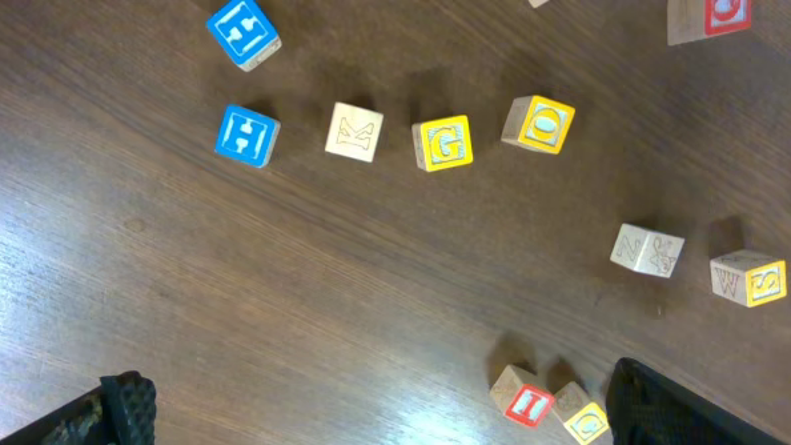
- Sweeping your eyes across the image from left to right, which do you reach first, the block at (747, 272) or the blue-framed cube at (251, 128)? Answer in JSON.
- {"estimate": "the blue-framed cube"}
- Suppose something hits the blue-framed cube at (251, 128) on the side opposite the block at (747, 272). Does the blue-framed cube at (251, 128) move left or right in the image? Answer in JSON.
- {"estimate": "right"}
